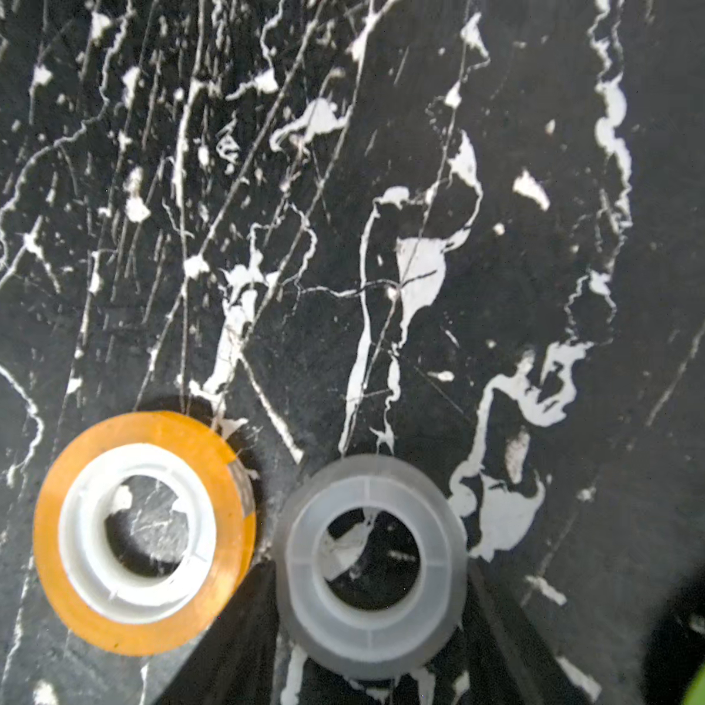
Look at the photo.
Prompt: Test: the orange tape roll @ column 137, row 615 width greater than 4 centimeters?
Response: Yep.

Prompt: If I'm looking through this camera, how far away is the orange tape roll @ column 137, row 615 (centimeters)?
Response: Roughly 9.7 centimeters.

